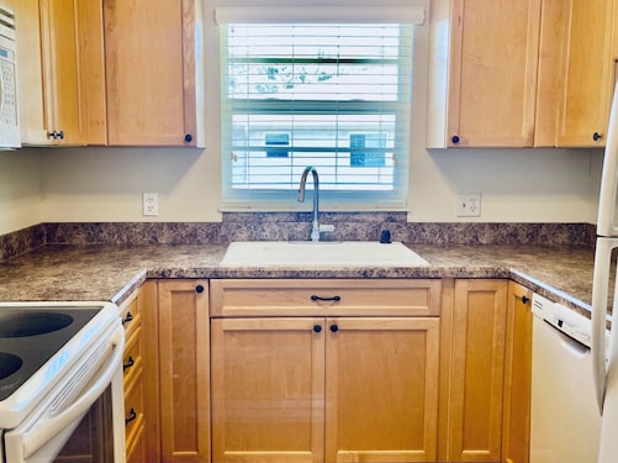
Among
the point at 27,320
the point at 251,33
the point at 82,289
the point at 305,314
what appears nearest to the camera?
the point at 27,320

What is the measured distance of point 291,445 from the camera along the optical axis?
82.2 inches

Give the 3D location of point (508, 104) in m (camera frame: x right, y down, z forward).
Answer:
(0.83, -0.53, 2.26)

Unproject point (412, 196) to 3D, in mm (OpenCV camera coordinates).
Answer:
(492, -166, 2574)

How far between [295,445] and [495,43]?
181 cm

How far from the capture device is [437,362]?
6.81 ft

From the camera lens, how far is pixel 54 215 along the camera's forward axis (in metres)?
2.46

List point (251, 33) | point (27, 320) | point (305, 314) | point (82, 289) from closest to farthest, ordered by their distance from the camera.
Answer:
point (27, 320)
point (82, 289)
point (305, 314)
point (251, 33)

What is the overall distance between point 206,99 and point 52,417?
1759 mm

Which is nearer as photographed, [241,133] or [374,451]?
[374,451]

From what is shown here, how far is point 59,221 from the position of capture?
246cm

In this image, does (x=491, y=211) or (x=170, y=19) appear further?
(x=491, y=211)

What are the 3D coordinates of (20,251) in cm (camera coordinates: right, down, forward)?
(-122, 8, 218)

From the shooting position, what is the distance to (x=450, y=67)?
223 centimetres

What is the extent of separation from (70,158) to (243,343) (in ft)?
4.04

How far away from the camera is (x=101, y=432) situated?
136 cm

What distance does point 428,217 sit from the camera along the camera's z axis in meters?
2.58

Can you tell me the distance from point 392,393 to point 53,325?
4.25 feet

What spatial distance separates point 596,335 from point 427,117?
1489 millimetres

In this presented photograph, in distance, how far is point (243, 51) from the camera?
2.45m

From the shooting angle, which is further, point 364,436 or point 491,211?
point 491,211

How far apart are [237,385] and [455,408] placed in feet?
2.77

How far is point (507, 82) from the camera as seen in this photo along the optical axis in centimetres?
224
